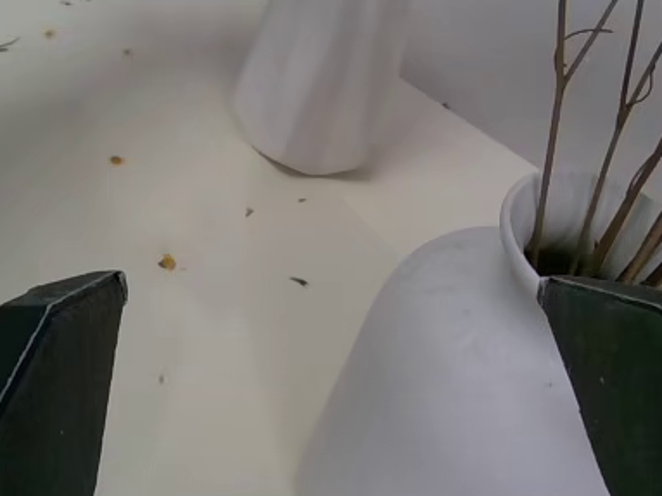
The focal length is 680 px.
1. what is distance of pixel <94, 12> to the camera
40.0 centimeters
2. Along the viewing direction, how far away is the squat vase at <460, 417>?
16.4 centimeters
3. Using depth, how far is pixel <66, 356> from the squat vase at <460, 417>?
11.0 centimeters
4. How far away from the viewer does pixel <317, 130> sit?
33.4 centimeters
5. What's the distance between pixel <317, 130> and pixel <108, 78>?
12.4 centimeters
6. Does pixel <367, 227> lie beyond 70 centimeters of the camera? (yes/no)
No
